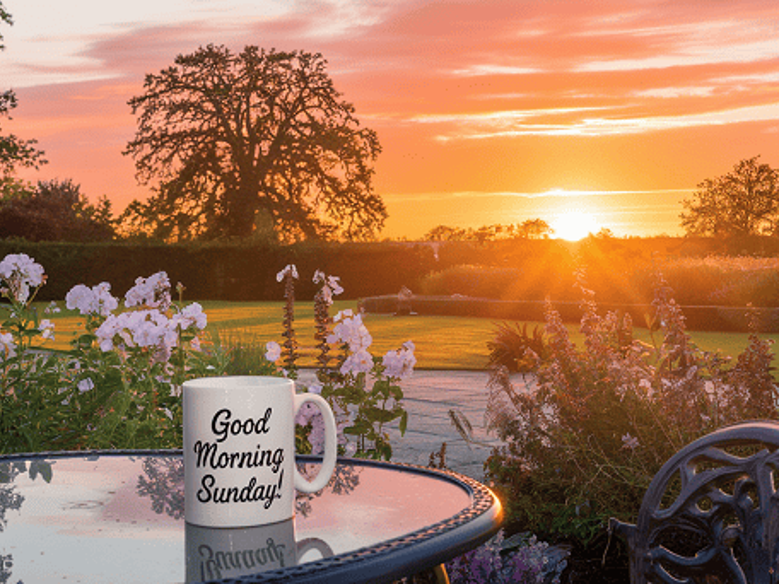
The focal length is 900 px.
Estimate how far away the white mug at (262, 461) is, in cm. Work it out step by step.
Edges: (182, 451), (337, 451)
Actual size ~ 25.5 cm
Apparent size = 337 - 182 = 155 px
Depth = focal length * actual size / apparent size = 900 * 25.5 / 155 = 148.1 cm
